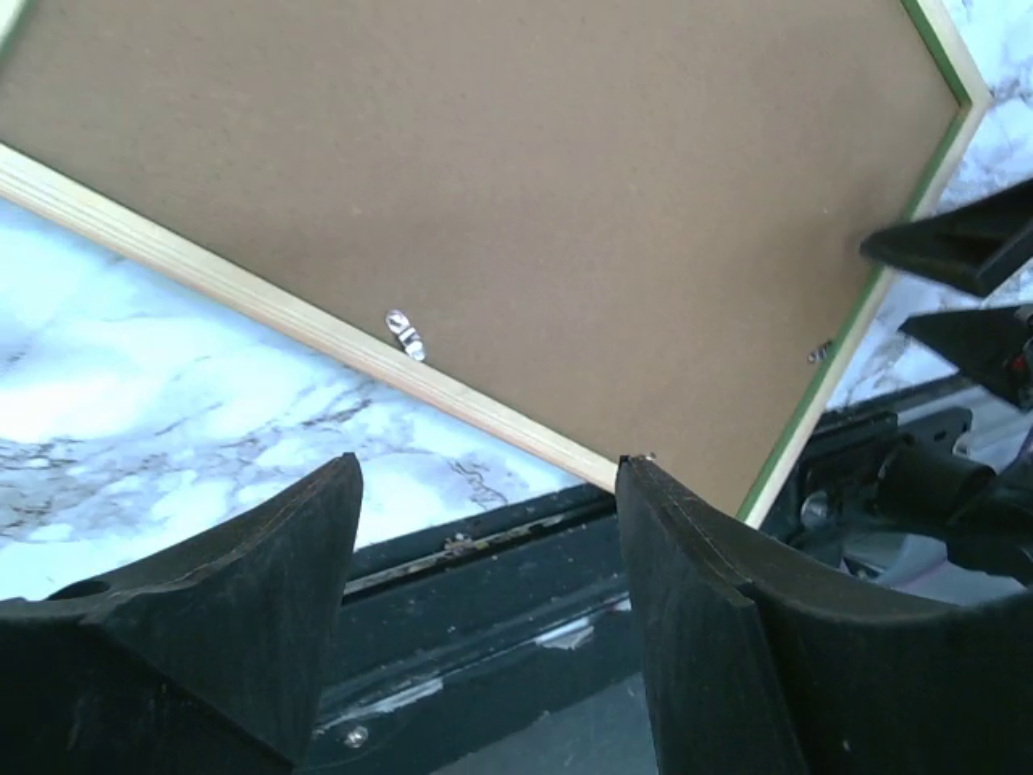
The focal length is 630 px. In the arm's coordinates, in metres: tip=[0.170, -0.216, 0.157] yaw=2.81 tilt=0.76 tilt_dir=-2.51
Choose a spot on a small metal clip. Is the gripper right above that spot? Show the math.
Small metal clip: at (399, 326)
Going straight down, the gripper lands at: (351, 364)
Gap right in the image ≈ 0.023 m
Gap up in the image ≈ 0.013 m
Image right, in the arm's axes = (cos(yaw), sin(yaw)) = (cos(2.81), sin(2.81)) = (-0.946, 0.326)
Image up, in the arm's axes = (-sin(yaw), cos(yaw)) = (-0.326, -0.946)
Move = gap right × image right + gap up × image up = 0.023 × (-0.946, 0.326) + 0.013 × (-0.326, -0.946) = (-0.026, -0.005) m
Goal = tip + move = (0.170, -0.216) + (-0.026, -0.005) = (0.144, -0.221) m
Length of the move = √((-0.026)² + (-0.005)²) = 0.026 m
Lined up (within 0.02 m)? 0.026 ≥ 0.02, so no
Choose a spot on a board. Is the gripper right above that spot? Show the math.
Board: at (610, 201)
Going straight down, the gripper lands at: (351, 364)
Gap right in the image ≈ 0.132 m
Gap up in the image ≈ 0.067 m
Image right, in the arm's axes = (cos(yaw), sin(yaw)) = (cos(2.81), sin(2.81)) = (-0.946, 0.326)
Image up, in the arm's axes = (-sin(yaw), cos(yaw)) = (-0.326, -0.946)
Move = gap right × image right + gap up × image up = 0.132 × (-0.946, 0.326) + 0.067 × (-0.326, -0.946) = (-0.147, -0.020) m
Goal = tip + move = (0.170, -0.216) + (-0.147, -0.020) = (0.023, -0.236) m
Length of the move = √((-0.147)² + (-0.020)²) = 0.148 m
Lined up (within 0.02 m)? 0.148 ≥ 0.02, so no
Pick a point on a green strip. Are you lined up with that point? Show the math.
Green strip: at (959, 120)
Going straight down, the gripper lands at: (351, 364)
Gap right in the image ≈ 0.391 m
Gap up in the image ≈ 0.119 m
Image right, in the arm's axes = (cos(yaw), sin(yaw)) = (cos(2.81), sin(2.81)) = (-0.946, 0.326)
Image up, in the arm's axes = (-sin(yaw), cos(yaw)) = (-0.326, -0.946)
Move = gap right × image right + gap up × image up = 0.391 × (-0.946, 0.326) + 0.119 × (-0.326, -0.946) = (-0.409, 0.015) m
Goal = tip + move = (0.170, -0.216) + (-0.409, 0.015) = (-0.239, -0.201) m
Length of the move = √((-0.409)² + 0.015²) = 0.409 m
Lined up (within 0.02 m)? 0.409 ≥ 0.02, so no
